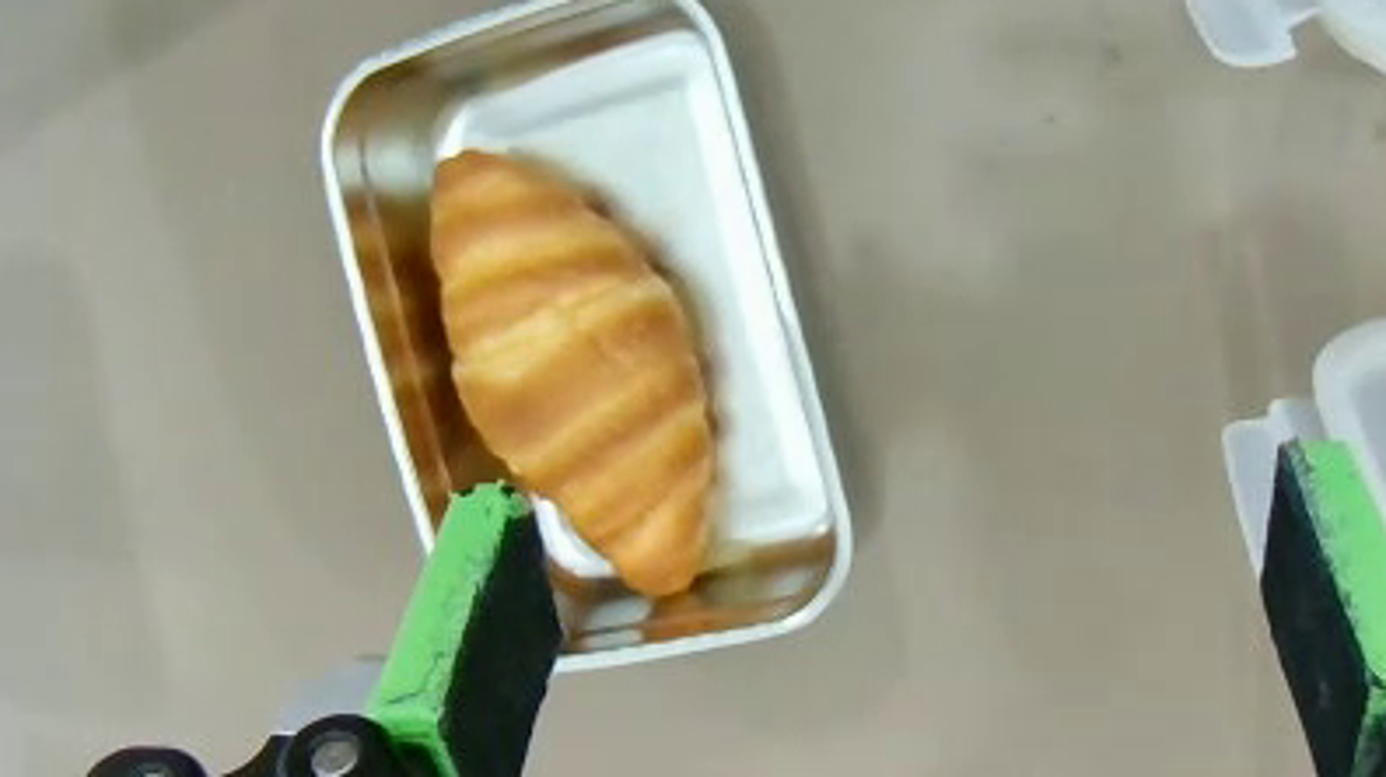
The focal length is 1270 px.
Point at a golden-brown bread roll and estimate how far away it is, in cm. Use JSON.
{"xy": [579, 376], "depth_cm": 34.7}
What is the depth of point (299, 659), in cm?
42.3
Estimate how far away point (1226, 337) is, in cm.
36.5
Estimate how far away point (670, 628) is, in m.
0.364
